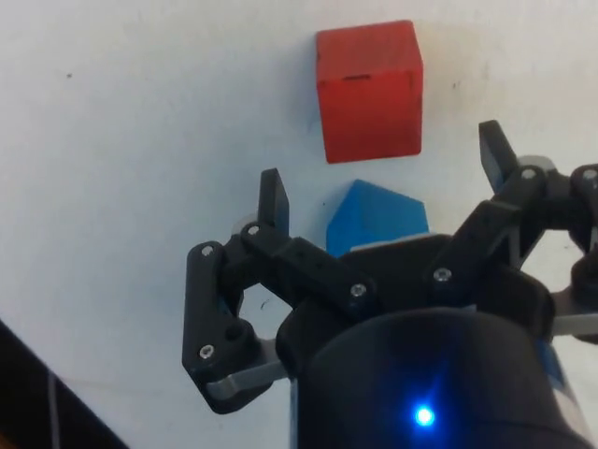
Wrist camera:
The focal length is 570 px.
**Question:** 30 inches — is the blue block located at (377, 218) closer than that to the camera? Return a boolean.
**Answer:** true

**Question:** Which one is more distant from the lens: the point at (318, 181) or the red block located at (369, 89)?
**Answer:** the point at (318, 181)

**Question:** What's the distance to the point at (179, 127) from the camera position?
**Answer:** 13.4 inches

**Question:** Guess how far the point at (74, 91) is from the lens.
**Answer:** 12.8 inches

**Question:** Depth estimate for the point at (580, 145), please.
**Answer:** 13.4 inches

